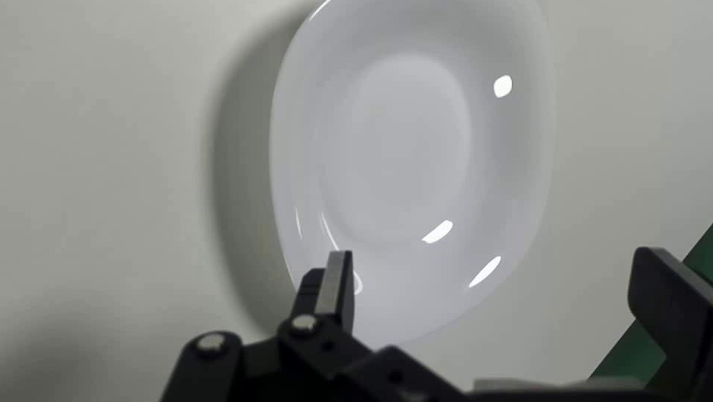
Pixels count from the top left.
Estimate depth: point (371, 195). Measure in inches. Point (371, 195) sits about 12.1 inches away.
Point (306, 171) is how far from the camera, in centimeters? Point (306, 171) sits about 26.5 centimeters away.
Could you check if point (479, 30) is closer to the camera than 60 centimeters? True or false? True.
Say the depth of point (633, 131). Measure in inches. It's roughly 18.7 inches from the lens.
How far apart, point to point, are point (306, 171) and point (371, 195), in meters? roughly 0.055 meters
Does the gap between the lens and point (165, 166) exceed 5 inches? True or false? True.
